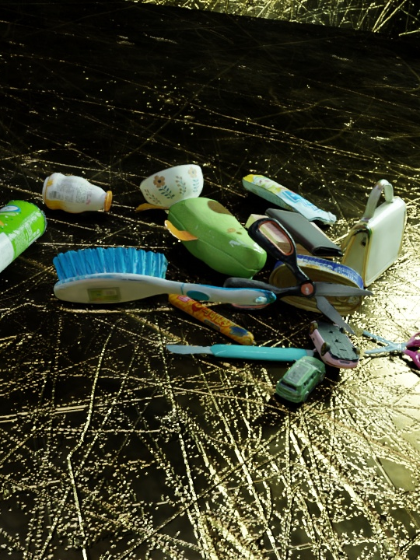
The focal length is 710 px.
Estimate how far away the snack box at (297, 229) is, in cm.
124.1
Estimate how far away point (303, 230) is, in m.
1.21
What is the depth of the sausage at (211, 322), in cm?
102.5
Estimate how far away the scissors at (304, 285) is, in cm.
107.0
